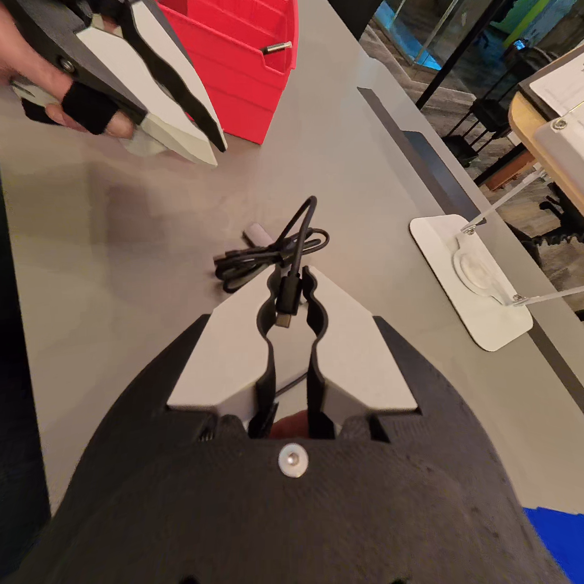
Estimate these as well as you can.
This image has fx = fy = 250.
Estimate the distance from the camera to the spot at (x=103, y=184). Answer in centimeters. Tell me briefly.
About 24.0 cm from the camera.

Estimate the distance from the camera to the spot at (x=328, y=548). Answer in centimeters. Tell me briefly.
About 3.9 cm from the camera.

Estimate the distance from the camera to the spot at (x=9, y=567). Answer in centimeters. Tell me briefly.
About 17.0 cm from the camera.

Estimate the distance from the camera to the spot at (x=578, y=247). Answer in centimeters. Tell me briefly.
About 246.8 cm from the camera.

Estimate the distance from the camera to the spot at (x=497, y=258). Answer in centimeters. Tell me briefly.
About 45.3 cm from the camera.

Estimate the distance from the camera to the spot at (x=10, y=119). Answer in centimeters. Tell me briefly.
About 23.2 cm from the camera.

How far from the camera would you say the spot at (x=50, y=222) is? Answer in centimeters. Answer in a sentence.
Its depth is about 20.9 cm.

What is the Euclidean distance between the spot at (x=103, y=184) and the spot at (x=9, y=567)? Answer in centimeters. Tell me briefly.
Somewhere around 30.6 cm.

